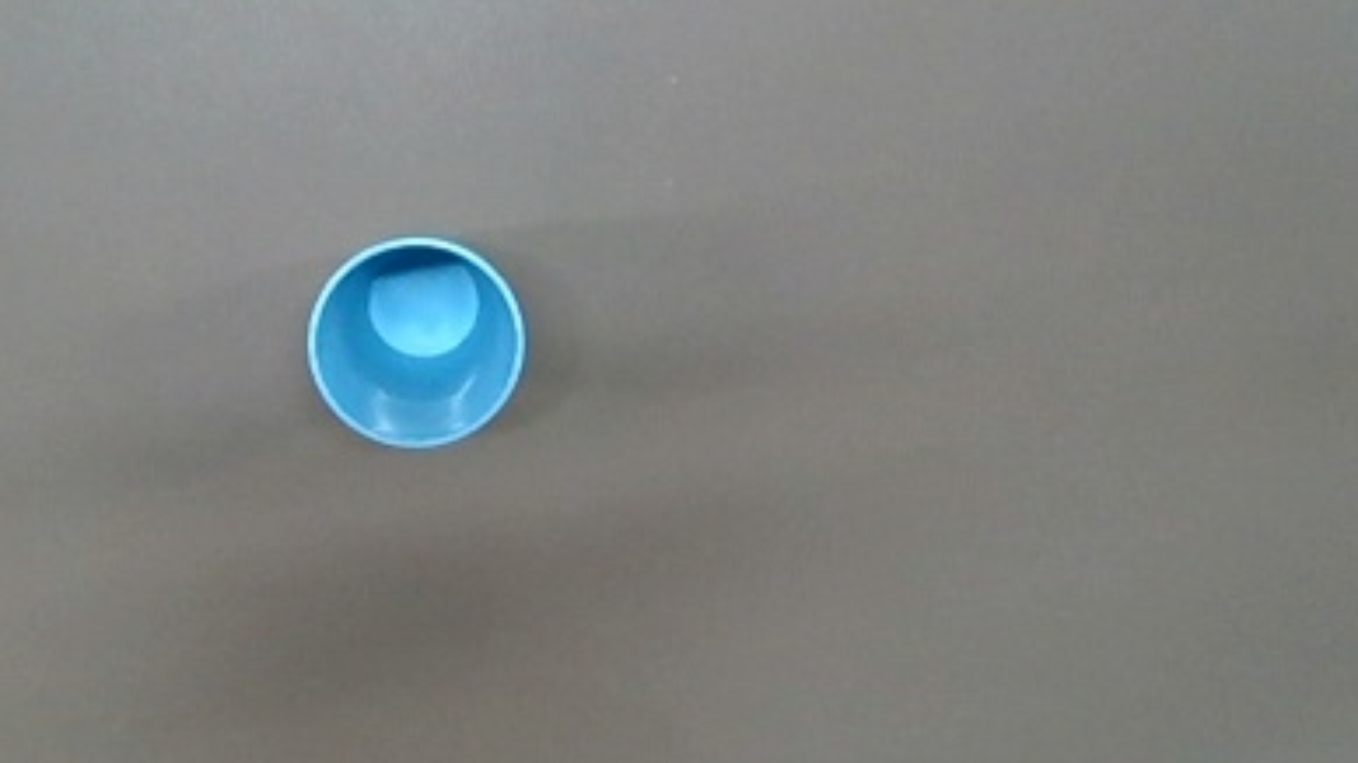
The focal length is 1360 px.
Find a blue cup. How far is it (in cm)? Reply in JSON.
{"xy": [418, 341], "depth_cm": 58.3}
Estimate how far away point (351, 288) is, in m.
0.571
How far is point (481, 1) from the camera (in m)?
0.569
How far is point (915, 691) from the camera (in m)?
0.627
